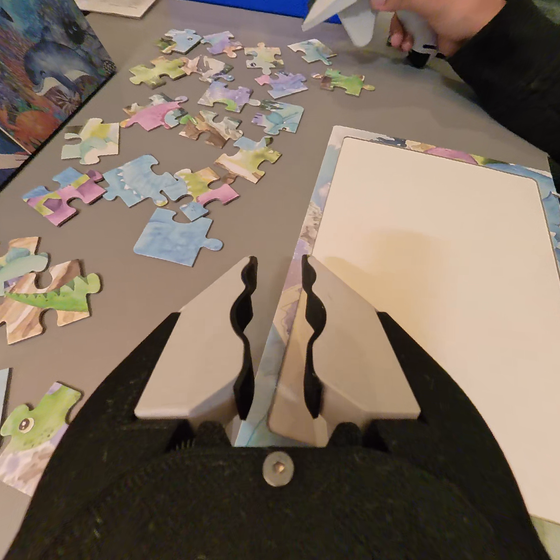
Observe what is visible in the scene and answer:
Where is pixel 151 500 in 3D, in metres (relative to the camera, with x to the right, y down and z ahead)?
(-0.022, 0.038, 0.045)

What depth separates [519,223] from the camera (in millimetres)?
225

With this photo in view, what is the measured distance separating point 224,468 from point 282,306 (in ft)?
0.436

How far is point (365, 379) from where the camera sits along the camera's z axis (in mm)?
71

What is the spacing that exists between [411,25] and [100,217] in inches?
15.11

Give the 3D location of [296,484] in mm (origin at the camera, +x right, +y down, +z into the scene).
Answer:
(3, 38, 47)

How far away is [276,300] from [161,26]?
0.419 metres

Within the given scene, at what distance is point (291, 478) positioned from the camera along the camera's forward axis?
0.049 meters

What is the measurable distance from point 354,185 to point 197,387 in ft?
0.730

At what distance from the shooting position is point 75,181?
8.83 inches

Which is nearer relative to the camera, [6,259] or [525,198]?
[6,259]

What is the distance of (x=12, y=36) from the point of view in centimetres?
22.2

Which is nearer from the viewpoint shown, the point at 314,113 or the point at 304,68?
the point at 314,113

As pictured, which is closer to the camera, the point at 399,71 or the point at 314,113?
the point at 314,113

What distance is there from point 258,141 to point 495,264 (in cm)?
23.2

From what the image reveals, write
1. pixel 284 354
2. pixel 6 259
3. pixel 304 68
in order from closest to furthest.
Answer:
pixel 284 354, pixel 6 259, pixel 304 68

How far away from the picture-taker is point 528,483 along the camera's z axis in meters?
0.136

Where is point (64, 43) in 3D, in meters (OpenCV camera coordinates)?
(-0.200, -0.219, 0.257)

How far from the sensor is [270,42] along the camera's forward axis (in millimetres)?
357

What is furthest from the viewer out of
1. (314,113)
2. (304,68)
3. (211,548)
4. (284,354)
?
(304,68)

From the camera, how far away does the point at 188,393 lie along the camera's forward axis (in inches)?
2.64

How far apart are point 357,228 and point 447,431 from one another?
6.94 inches

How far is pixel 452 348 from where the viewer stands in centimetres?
17.1
